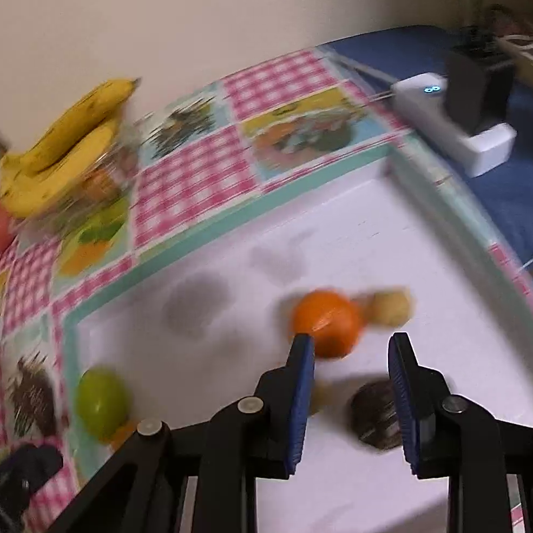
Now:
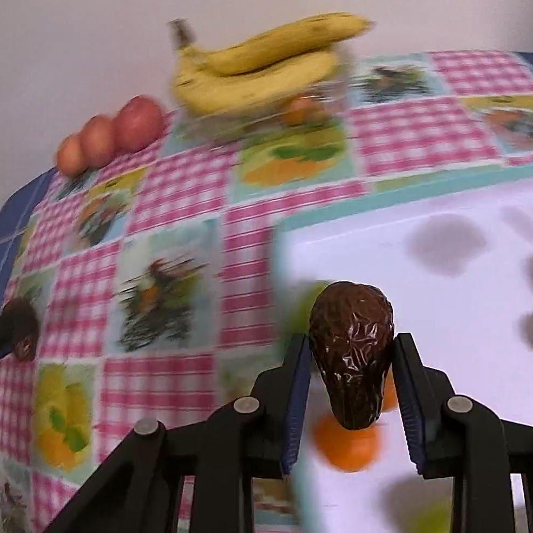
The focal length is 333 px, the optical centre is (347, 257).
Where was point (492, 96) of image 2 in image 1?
[277, 109]
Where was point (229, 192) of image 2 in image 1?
[51, 288]
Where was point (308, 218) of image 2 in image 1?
[84, 311]
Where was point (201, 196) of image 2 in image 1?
[37, 293]
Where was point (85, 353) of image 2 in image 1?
[0, 444]
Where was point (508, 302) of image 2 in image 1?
[247, 363]
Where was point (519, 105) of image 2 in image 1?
[303, 109]
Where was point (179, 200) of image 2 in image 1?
[26, 299]
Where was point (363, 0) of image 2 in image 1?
[147, 49]
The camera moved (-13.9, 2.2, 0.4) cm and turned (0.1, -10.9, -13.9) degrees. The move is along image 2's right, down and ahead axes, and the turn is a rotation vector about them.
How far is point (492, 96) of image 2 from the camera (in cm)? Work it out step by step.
Match in image 1: (277, 109)
Lens distortion: too large to triangulate
Depth by eye ≈ 32.2 cm
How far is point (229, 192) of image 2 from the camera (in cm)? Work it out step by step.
Match in image 1: (51, 288)
Lens distortion: too large to triangulate
Depth by eye ≈ 28.3 cm
